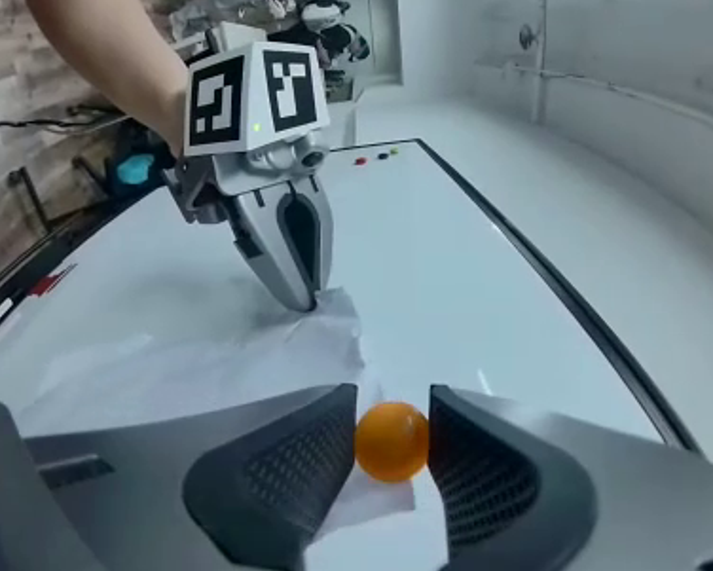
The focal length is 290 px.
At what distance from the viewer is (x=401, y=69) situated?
3038 millimetres

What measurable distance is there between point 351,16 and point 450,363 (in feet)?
15.343

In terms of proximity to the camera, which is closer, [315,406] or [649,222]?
[315,406]

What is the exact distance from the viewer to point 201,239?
1.499 feet

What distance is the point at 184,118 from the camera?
0.540 feet

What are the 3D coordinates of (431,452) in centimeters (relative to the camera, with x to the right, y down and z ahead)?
(2.9, 7.1, 11.1)

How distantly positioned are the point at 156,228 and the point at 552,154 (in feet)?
6.932

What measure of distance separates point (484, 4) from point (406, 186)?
374.0 cm

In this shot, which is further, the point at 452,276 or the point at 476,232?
the point at 476,232

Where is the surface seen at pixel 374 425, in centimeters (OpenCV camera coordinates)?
(0.7, 6.0, 11.9)

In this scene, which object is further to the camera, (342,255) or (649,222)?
(649,222)

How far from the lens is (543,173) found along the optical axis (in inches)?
52.83

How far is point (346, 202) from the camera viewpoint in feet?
1.559

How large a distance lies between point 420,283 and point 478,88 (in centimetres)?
388.4

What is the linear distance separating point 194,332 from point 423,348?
0.736 ft

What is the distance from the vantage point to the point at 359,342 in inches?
8.86

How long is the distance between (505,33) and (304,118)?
3.441 meters

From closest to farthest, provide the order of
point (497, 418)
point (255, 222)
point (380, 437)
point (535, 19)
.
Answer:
1. point (497, 418)
2. point (380, 437)
3. point (255, 222)
4. point (535, 19)

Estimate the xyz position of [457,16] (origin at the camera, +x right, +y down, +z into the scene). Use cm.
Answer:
(113.4, -324.8, 243.4)

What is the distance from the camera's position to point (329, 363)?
0.709 feet

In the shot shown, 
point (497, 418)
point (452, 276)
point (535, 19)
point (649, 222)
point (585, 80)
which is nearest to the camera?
point (497, 418)

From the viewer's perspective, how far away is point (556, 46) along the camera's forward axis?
1489mm

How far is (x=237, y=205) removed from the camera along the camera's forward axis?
0.605ft
